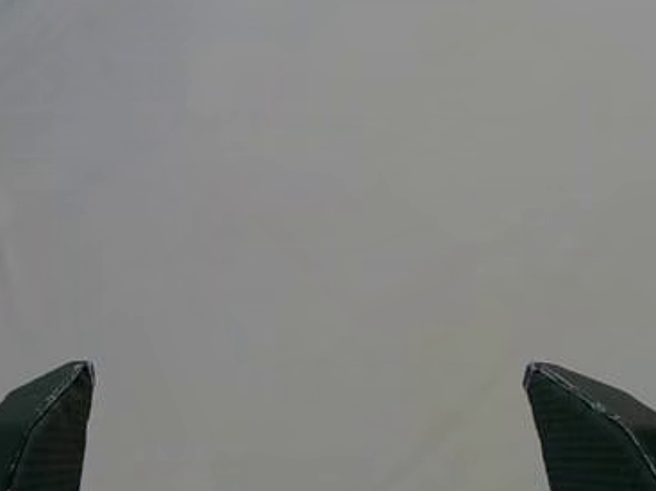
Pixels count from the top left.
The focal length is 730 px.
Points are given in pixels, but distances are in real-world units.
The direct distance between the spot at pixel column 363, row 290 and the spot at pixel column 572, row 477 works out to 15 centimetres.
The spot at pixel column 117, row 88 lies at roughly 50 centimetres from the camera.
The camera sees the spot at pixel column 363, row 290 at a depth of 25 centimetres.
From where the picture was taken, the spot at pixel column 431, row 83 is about 30 centimetres away.
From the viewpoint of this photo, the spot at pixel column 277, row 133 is 34 centimetres away.
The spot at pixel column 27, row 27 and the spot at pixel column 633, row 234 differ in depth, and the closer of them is the spot at pixel column 633, row 234.
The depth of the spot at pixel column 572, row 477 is 10 centimetres.
